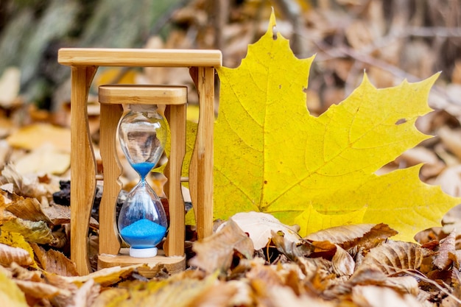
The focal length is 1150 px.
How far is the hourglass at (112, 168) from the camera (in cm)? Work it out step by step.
Edges: (145, 48), (145, 275)
True size ≈ 11.9 cm
Apparent size = 275 - 48 = 227 px
Distance = focal length · true size / apparent size = 1150 · 11.9 / 227 = 60.3 cm
